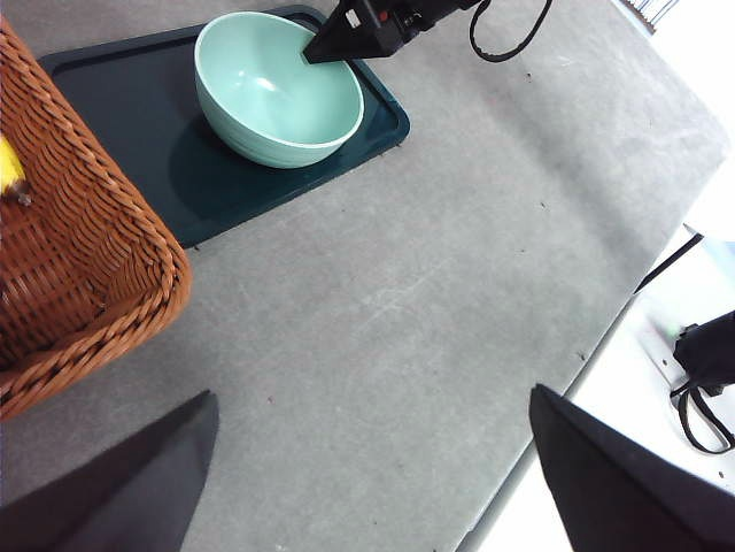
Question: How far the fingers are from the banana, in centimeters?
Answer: 24.8 cm.

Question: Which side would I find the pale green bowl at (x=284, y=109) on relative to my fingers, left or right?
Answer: Left.

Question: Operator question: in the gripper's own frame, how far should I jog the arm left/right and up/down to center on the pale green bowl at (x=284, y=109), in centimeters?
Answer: 7.6 cm to the left, 4.9 cm up.

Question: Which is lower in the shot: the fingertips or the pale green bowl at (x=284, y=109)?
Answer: The fingertips.

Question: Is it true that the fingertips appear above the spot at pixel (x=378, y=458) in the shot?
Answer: Yes.

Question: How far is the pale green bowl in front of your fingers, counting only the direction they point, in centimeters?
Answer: 34.1 cm.

